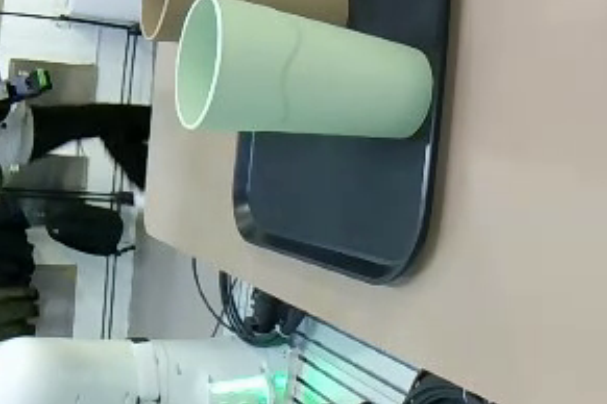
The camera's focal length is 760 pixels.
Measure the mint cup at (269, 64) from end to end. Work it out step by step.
Real size ≈ 17.2 cm
Edge pixels: (178, 61), (430, 71)
Size in the image = sqrt((430 - 178)^2 + (71 - 61)^2) = 252 px
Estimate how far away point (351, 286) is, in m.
0.593
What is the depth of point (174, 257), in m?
3.870
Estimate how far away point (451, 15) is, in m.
0.474
